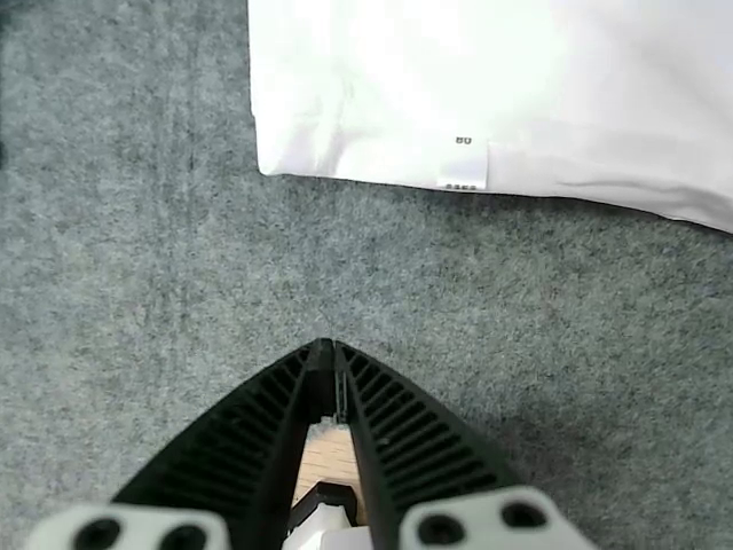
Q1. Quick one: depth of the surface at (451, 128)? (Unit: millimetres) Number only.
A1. 161

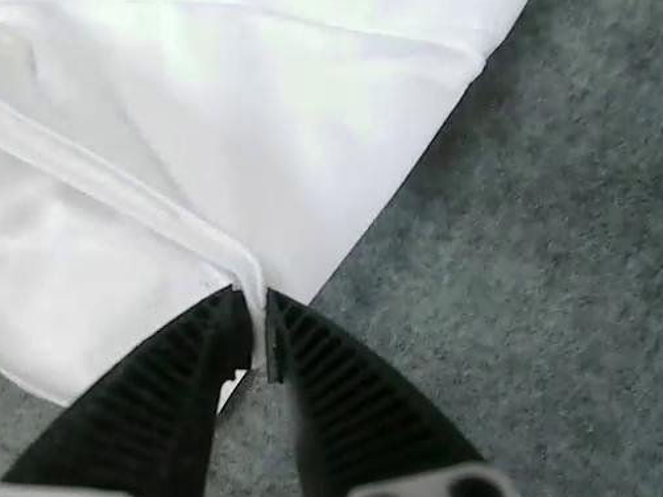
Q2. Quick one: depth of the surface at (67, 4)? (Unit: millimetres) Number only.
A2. 179

